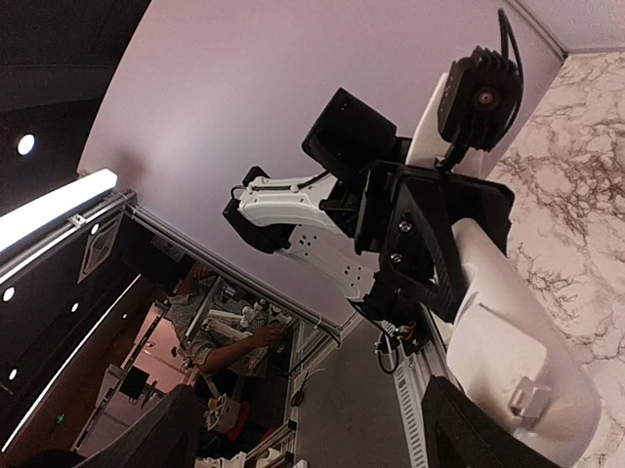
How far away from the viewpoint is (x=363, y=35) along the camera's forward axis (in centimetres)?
67.8

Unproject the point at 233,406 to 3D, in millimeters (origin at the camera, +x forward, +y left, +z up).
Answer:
(2255, 531, -1306)

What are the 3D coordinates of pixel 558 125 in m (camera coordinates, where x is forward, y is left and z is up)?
(0.536, -0.523, 0.220)

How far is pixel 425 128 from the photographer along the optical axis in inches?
7.56

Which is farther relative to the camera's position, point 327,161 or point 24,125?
point 24,125

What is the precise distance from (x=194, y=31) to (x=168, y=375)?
3.898m

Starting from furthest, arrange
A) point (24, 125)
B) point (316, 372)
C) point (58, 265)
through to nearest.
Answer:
1. point (58, 265)
2. point (24, 125)
3. point (316, 372)

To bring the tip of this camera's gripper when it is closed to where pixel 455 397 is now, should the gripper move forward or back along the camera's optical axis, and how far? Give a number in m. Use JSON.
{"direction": "back", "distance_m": 0.018}

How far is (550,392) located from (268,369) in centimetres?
156.0

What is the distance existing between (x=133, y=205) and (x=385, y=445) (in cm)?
83.1

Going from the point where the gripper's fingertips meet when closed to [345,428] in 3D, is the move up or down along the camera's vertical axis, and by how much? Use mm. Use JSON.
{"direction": "down", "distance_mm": 377}

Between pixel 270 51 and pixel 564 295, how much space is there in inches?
29.52

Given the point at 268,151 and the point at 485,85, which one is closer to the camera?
the point at 485,85

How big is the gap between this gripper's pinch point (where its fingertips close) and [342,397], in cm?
73.6

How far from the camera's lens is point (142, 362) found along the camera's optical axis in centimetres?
349.3

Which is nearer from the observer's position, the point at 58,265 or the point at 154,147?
the point at 154,147

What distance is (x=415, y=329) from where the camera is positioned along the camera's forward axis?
2.064 feet

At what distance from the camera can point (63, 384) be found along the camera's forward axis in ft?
12.632

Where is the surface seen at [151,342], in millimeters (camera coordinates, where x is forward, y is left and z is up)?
(3678, 1868, -1358)

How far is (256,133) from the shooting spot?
77.1 centimetres

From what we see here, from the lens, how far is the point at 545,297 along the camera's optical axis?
400mm

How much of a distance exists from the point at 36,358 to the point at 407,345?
5029 mm

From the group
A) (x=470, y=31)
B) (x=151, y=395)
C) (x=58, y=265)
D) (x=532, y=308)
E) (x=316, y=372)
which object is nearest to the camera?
(x=532, y=308)

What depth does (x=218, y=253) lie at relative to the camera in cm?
88.9

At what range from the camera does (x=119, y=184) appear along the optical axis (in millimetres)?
829

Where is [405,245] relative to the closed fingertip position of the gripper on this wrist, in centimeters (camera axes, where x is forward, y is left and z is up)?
(9.4, -5.6, 4.3)

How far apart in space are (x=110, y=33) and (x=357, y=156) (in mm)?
3479
